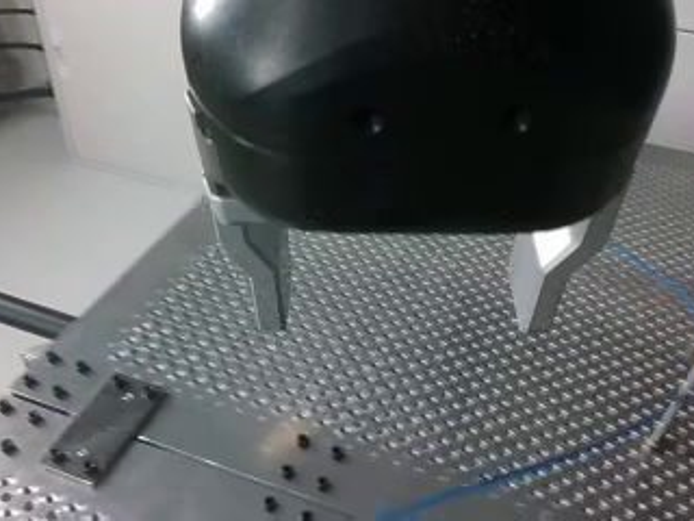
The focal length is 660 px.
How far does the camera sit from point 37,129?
2.346 metres

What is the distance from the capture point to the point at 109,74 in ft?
6.235

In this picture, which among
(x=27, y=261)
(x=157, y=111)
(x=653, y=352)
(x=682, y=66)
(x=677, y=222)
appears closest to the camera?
(x=653, y=352)

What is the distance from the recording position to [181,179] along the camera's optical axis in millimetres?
2054

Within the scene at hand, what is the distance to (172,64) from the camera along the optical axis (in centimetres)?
180.6

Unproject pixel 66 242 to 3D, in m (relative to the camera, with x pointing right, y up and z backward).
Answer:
(-0.788, 0.051, -1.871)

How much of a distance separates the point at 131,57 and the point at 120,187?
430 millimetres

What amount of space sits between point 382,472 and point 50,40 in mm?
1804

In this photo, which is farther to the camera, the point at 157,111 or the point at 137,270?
the point at 157,111

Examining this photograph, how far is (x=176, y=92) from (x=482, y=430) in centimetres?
155.2

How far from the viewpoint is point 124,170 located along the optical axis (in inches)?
83.25

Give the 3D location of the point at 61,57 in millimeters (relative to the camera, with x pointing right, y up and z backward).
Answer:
(-815, 579, -1924)

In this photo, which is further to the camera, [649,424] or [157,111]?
[157,111]

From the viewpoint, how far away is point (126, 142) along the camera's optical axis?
6.680 feet

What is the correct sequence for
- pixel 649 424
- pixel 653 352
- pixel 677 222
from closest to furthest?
pixel 649 424
pixel 653 352
pixel 677 222

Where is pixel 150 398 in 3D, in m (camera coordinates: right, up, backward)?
(-0.167, -0.117, -0.560)

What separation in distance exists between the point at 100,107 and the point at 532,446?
180.0cm

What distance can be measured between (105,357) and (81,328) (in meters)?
0.047

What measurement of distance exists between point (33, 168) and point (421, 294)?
185.5cm

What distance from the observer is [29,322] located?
677mm

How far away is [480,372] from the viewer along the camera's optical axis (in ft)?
1.996

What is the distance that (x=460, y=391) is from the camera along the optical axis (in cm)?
58.9

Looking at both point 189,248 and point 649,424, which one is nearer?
point 649,424
